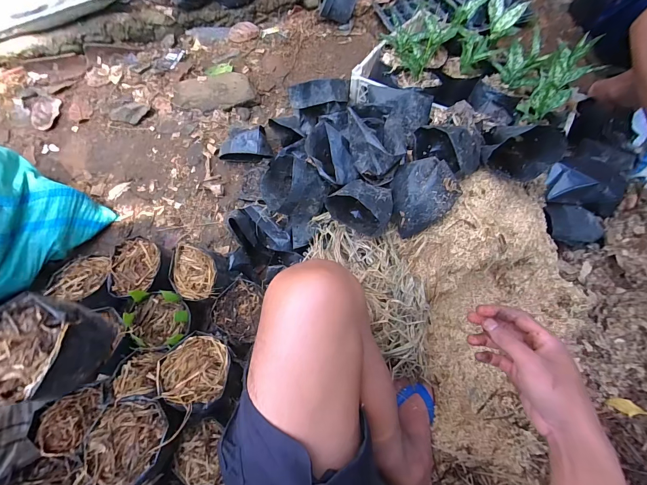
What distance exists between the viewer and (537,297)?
2.205ft

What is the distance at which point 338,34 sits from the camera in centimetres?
114.7

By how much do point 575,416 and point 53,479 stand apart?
76.0cm

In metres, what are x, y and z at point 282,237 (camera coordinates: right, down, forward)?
(-0.096, -0.012, 0.735)

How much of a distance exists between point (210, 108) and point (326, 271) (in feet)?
2.709

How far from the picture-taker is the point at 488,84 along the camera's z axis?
0.826 metres

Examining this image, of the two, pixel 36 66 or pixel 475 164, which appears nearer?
pixel 475 164

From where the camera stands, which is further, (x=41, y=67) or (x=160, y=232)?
(x=41, y=67)

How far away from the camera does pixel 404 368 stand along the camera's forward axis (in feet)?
1.987

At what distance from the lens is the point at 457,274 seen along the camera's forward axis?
2.005ft

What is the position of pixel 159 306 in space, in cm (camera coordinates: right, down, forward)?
(-32.3, 12.7, 62.0)

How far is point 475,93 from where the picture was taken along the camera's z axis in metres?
0.838

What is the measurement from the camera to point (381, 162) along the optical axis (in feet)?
1.969

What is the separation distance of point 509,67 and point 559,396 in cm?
80.2

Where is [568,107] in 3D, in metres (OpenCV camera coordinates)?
(0.616, -0.340, 0.795)

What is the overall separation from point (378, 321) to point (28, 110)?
3.920 ft

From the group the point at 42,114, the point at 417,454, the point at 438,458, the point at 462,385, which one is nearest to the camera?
the point at 417,454

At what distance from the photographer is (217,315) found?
602 mm

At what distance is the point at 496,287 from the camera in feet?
2.230

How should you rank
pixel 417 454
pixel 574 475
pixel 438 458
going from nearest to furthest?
pixel 574 475 → pixel 417 454 → pixel 438 458

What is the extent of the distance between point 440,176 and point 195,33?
1.040 metres

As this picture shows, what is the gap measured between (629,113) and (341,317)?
1.158 metres

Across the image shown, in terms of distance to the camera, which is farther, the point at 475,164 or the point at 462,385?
the point at 462,385
